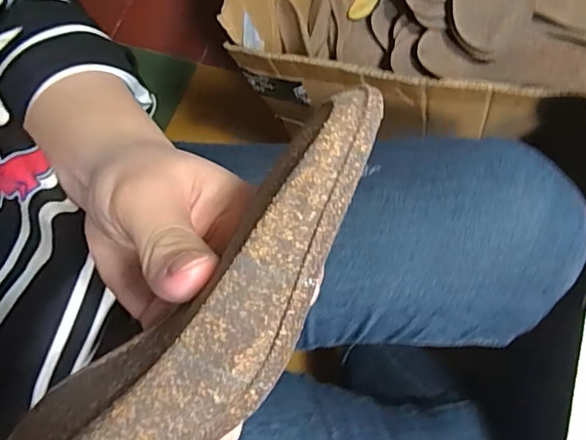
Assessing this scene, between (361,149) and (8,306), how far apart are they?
0.727 feet

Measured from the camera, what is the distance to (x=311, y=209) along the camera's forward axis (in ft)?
0.386

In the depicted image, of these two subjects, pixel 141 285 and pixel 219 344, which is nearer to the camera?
pixel 219 344

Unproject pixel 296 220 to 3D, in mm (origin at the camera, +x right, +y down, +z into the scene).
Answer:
(2, 0, 119)

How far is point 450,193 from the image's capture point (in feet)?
0.914

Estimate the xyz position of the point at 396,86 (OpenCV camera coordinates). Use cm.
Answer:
(10.0, -12.8, 45.7)

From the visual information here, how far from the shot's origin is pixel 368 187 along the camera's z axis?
0.306m

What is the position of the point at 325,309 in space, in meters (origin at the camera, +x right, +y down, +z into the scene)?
(0.024, 0.060, 0.338)

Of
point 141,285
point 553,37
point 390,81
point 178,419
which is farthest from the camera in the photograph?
point 553,37

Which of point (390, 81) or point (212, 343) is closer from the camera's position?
point (212, 343)

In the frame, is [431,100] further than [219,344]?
Yes

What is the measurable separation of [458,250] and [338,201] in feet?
0.600

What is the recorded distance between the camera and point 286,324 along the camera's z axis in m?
0.119

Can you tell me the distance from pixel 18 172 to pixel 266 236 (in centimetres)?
18.6

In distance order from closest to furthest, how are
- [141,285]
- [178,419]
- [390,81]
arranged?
1. [178,419]
2. [141,285]
3. [390,81]

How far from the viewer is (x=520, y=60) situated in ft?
1.885

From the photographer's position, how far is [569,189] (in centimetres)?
28.6

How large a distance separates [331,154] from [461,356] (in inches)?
19.47

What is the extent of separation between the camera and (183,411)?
0.419ft

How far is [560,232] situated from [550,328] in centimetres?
28.7

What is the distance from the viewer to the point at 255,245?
0.411 ft

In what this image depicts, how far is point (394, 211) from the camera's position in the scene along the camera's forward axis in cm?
29.2

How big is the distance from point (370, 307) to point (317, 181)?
0.215 metres
